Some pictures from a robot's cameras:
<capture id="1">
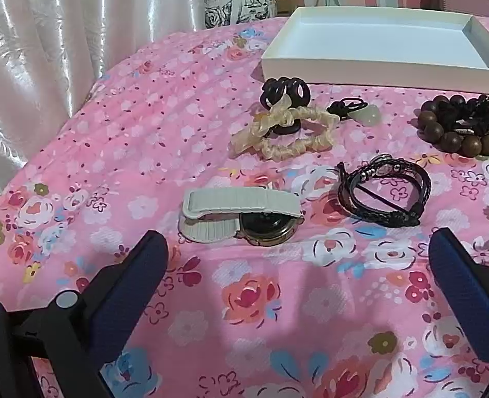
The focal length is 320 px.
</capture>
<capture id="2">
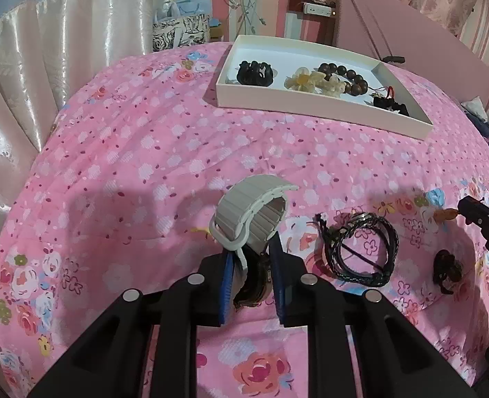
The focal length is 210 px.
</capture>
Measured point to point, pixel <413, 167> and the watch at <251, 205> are 0.247 m apart.
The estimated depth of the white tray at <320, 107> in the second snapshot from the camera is 0.233 m.
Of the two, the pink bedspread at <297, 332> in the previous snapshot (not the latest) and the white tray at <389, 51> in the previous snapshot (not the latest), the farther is the white tray.
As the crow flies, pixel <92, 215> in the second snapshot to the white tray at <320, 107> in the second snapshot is 0.273 m.
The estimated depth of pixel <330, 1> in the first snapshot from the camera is 1.026 m.
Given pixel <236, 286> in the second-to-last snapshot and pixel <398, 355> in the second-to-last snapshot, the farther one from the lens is pixel <236, 286> in the second-to-last snapshot.
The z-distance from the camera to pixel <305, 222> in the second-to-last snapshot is 0.229 m.
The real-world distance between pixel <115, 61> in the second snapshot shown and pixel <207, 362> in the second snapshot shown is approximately 0.628 m.
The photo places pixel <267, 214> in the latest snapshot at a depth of 0.115 m.
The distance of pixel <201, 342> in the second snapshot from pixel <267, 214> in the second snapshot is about 0.101 m.
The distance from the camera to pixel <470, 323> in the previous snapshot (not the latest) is 0.069 m.
